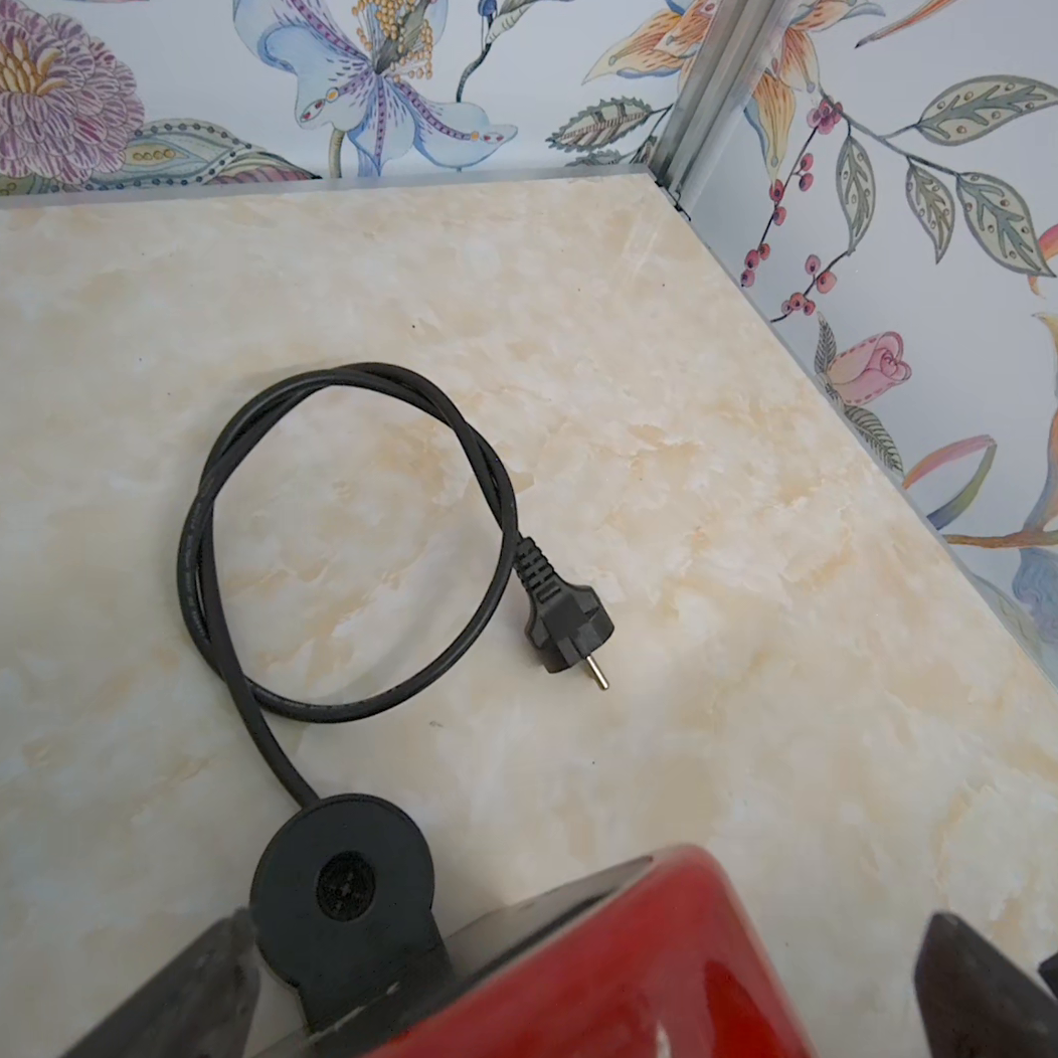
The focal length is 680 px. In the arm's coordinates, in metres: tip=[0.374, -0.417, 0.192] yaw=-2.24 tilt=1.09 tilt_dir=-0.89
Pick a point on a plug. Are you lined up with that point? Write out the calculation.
Plug: at (565, 636)
Where the gripper would land if lowered vertically: (393, 1011)
Offset right in the image ~ 0.051 m
Offset up in the image ~ 0.135 m
Image right, in the arm's axes = (cos(yaw), sin(yaw)) = (cos(-2.24), sin(-2.24)) = (-0.620, -0.784)
Image up, in the arm's axes = (-sin(yaw), cos(yaw)) = (0.784, -0.620)
Move = offset right * image right + offset up * image up = 0.051 * (-0.620, -0.784) + 0.135 * (0.784, -0.620) = (0.074, -0.124) m
Target = tip + move = (0.374, -0.417) + (0.074, -0.124) = (0.448, -0.541) m
Distance to move = sqrt(0.074**2 + (-0.124)**2) = 0.144 m
Lined up (within 0.02 m)? 0.144 >= 0.02, so no
